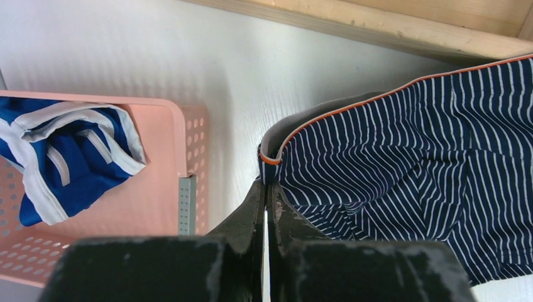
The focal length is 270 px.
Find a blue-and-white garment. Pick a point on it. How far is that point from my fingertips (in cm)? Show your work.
Where the fingertips would meet: at (267, 186), depth ≈ 14.9 cm
Blue-and-white garment: at (71, 145), depth ≈ 29.3 cm
Ahead = object depth - fingertip depth = 29.3 - 14.9 = 14.4 cm
Right of the fingertips ≈ -21.6 cm
Down from the fingertips ≈ -2.6 cm
Total distance = √(ahead² + right² + down²) = √(14.4² + (-21.6)² + (-2.6)²) = 26.1 cm
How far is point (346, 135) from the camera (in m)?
0.226
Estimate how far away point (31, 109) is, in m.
0.275
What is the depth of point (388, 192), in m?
0.260
